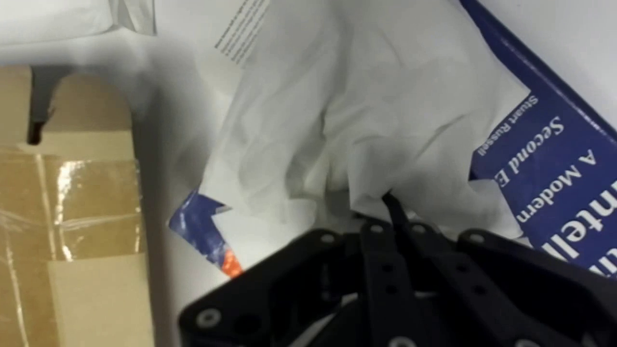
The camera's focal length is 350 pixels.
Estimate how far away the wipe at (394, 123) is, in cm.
15.6
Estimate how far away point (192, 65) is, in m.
0.213
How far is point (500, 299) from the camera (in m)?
0.085
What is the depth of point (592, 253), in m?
0.178
